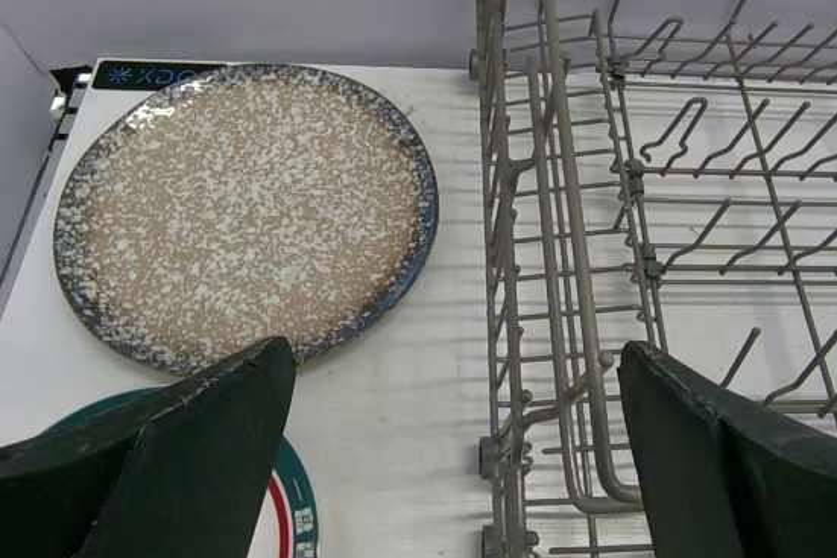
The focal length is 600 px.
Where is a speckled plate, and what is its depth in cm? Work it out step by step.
Position in the image: (258, 202)
Opposite edges: (55, 236), (436, 195)
Size in pixels = √((436 − 55)² + (236 − 195)²) = 383 px
Physical size ≈ 27.2 cm
Depth = focal length × physical size / size in pixels = 600 × 27.2 / 383 = 42.6 cm
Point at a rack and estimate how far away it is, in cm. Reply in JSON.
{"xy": [693, 181], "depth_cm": 49.0}
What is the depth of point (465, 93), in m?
0.528
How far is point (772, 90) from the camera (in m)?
0.542
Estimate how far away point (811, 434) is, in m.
0.087
